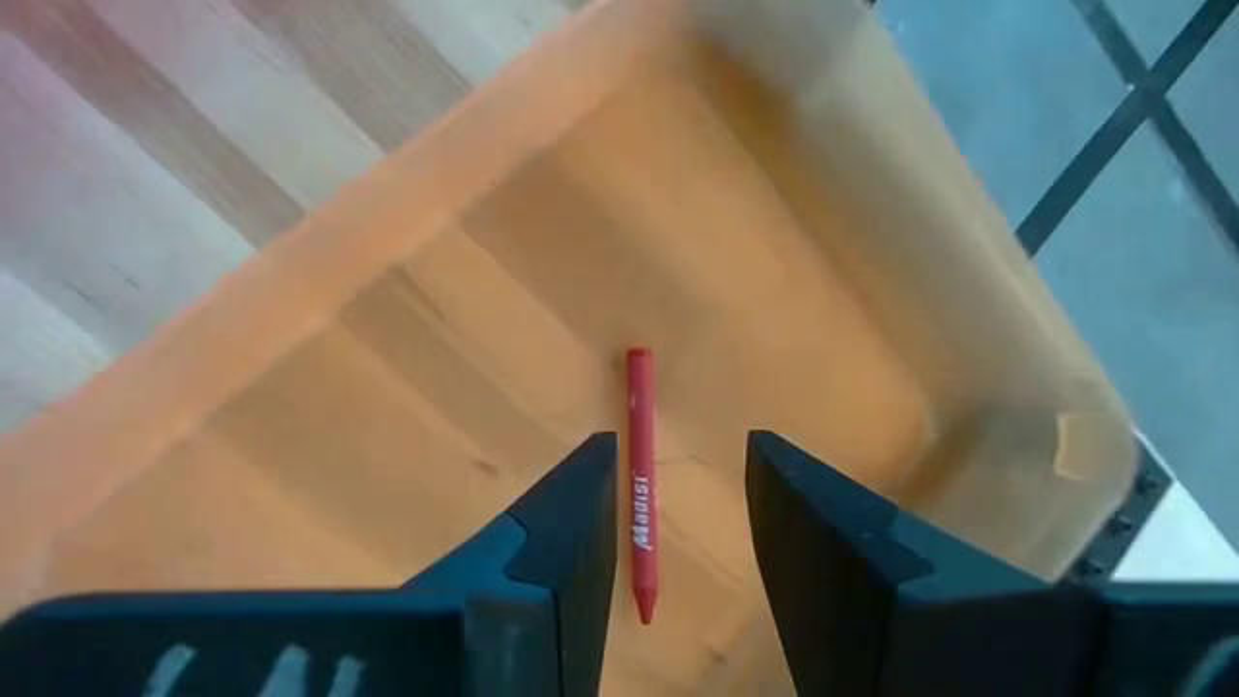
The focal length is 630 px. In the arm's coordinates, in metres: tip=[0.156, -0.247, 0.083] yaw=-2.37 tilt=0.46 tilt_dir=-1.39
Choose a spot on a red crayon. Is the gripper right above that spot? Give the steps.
Red crayon: at (639, 355)
Going straight down, the gripper lands at: (586, 416)
Offset right in the image ≈ 0.017 m
Offset up in the image ≈ 0.019 m
Image right, in the arm's axes = (cos(yaw), sin(yaw)) = (cos(-2.37), sin(-2.37)) = (-0.717, -0.697)
Image up, in the arm's axes = (-sin(yaw), cos(yaw)) = (0.697, -0.717)
Move = offset right × image right + offset up × image up = 0.017 × (-0.717, -0.697) + 0.019 × (0.697, -0.717) = (0.001, -0.025) m
Target = tip + move = (0.156, -0.247) + (0.001, -0.025) = (0.157, -0.272) m
Length of the move = √(0.001² + (-0.025)²) = 0.025 m
Lined up (within 0.02 m)? 0.025 ≥ 0.02, so no
